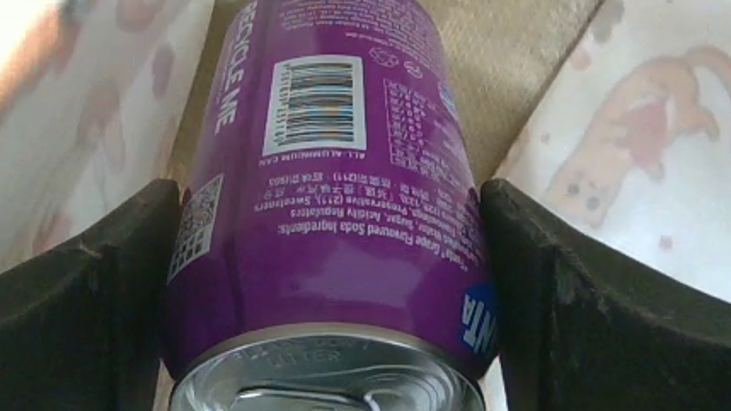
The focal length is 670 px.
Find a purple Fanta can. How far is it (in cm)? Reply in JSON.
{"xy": [331, 299], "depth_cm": 10.0}
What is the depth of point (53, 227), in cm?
14.5
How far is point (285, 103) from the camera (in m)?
0.13
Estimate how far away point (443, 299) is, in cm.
10.8
